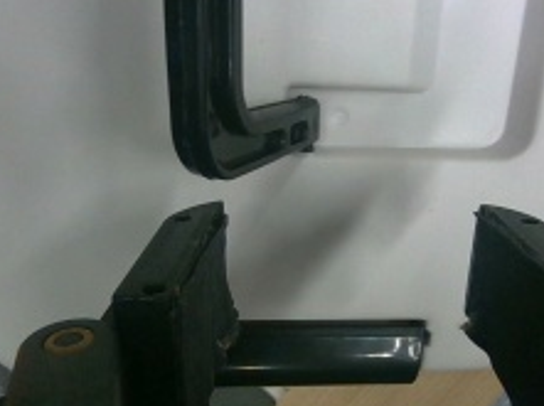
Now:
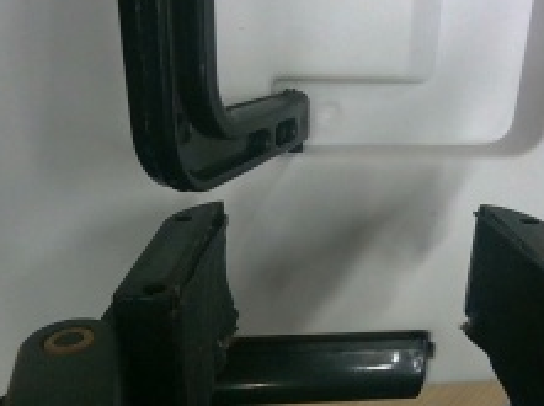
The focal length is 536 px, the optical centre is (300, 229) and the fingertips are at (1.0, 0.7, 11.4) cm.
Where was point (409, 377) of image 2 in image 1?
[407, 364]
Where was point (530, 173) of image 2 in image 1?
[520, 175]
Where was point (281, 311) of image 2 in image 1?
[288, 296]
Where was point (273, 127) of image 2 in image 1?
[288, 127]
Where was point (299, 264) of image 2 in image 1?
[305, 254]
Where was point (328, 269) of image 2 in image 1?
[332, 259]
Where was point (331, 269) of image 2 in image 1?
[335, 260]
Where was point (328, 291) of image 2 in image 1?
[332, 280]
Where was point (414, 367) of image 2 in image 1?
[411, 355]
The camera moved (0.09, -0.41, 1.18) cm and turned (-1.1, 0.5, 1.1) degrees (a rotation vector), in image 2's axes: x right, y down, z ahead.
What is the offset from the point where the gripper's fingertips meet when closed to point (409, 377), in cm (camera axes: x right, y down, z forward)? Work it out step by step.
Match in image 1: (407, 364)
Lens distortion: small
Without the rotation = (407, 364) rotated by (1.1, -0.5, -1.1) degrees = (404, 351)
Parallax in y = 351 − 377 = -26 px
Pixels from centre = 351 − 229 = 122 px
Depth = (focal length × move down − pixels from centre × move ahead) ÷ parallax = (536 × (-0.41) − 122 × 1.18) ÷ (-26) = (-219.76 − 143.96) ÷ (-26) = -363.72 ÷ (-26) = 14.0 cm
Right of the camera = (x − centre x) × depth ÷ focal length = (409 − 300) × 14.0 ÷ 536 = 2.8 cm
Down from the camera = (y − centre y) × depth ÷ focal length = (377 − 229) × 14.0 ÷ 536 = 3.9 cm
From the fingertips = (right, down, depth) − fingertips = (2.8, 3.9, 14.0) − (1.0, 0.7, 11.4) = (1.8, 3.2, 2.6) cm
If I closed now, would that point be between the fingertips? no
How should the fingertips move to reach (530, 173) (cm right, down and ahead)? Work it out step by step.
Match in image 1: (520, 175)
Lens distortion: small
Without the rotation = (520, 175) rotated by (1.1, -0.5, -1.1) degrees = (514, 161)
Parallax in x = 514 − 530 = -16 px
Pixels from centre = 514 − 300 = 214 px
Depth = (focal length × move right − pixels from centre × move ahead) ÷ parallax = (536 × 0.09 − 214 × 1.18) ÷ (-16) = (48.24 − 252.52) ÷ (-16) = -204.28 ÷ (-16) = 12.8 cm
Right of the camera = (x − centre x) × depth ÷ focal length = (530 − 300) × 12.8 ÷ 536 = 5.5 cm
Down from the camera = (y − centre y) × depth ÷ focal length = (173 − 229) × 12.8 ÷ 536 = -1.3 cm
From the fingertips = (right, down, depth) − fingertips = (5.5, -1.3, 12.8) − (1.0, 0.7, 11.4) = (4.5, -2.0, 1.4) cm
If I closed now, would that point be between the fingertips? no
